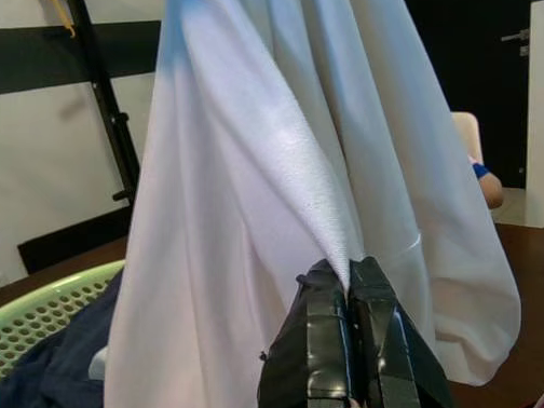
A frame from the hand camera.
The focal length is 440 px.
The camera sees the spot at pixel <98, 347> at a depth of 32.2 centimeters.
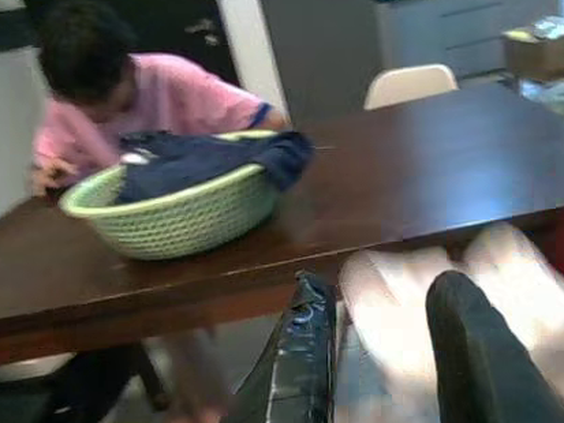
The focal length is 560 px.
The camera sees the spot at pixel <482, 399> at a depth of 6.6 centimeters.
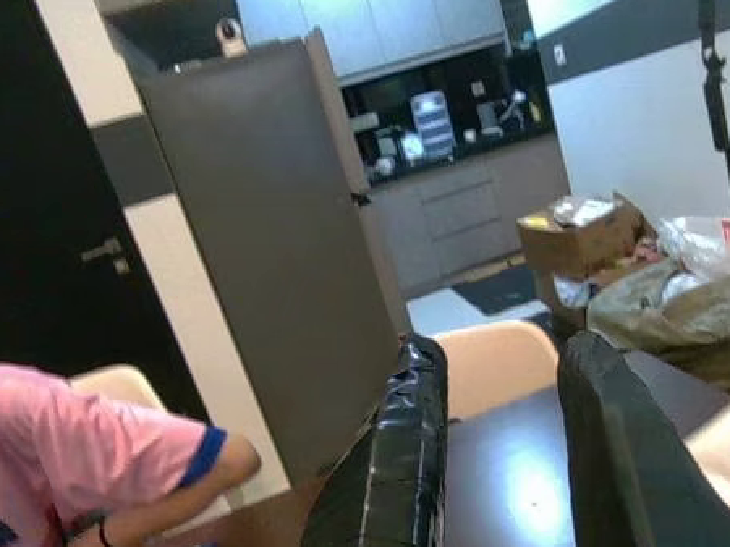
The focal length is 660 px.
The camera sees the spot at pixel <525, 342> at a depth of 87.0 centimeters.
